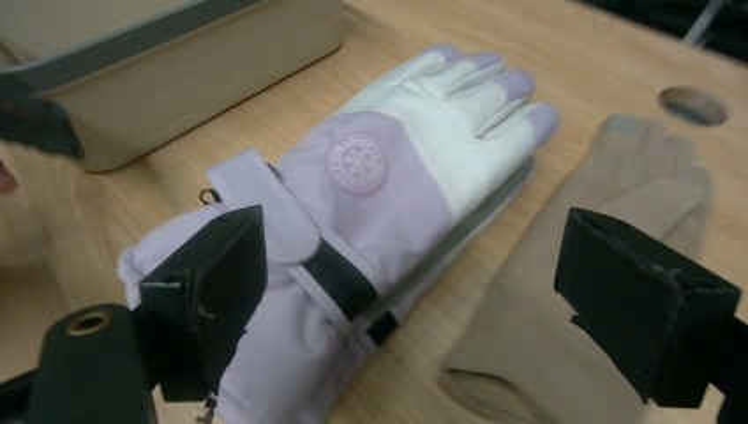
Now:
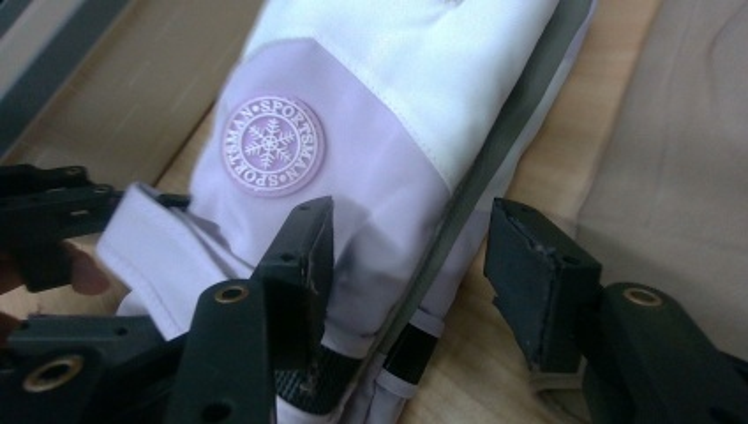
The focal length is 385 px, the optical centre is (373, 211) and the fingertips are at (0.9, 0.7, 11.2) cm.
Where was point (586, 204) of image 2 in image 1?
[497, 279]
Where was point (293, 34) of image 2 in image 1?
[390, 114]
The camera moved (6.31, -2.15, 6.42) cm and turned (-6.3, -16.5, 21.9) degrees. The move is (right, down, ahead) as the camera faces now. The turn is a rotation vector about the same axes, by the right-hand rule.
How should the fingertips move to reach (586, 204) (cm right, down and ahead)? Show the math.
Same point in image 1: (497, 279)
Lens distortion: small
Without the rotation = (497, 279) rotated by (6.3, 16.5, -21.9) degrees = (644, 162)
Shift in x = 644 - 586 = 58 px
Pixels from centre = 644 - 373 = 271 px
Depth = (focal length * move right - pixels from centre * move ahead) / shift = (385 * 6.31 - 271 * 6.42) / 58 = (2429.35 - 1739.82) / 58 = 689.53 / 58 = 11.9 cm
Right of the camera = (x - centre x) * depth / focal length = (586 - 373) * 11.9 / 385 = 6.6 cm
Down from the camera = (y - centre y) * depth / focal length = (204 - 211) * 11.9 / 385 = -0.2 cm
From the fingertips = (right, down, depth) - fingertips = (6.6, -0.2, 11.9) - (0.9, 0.7, 11.2) = (5.7, -0.9, 0.7) cm
Between the fingers? no
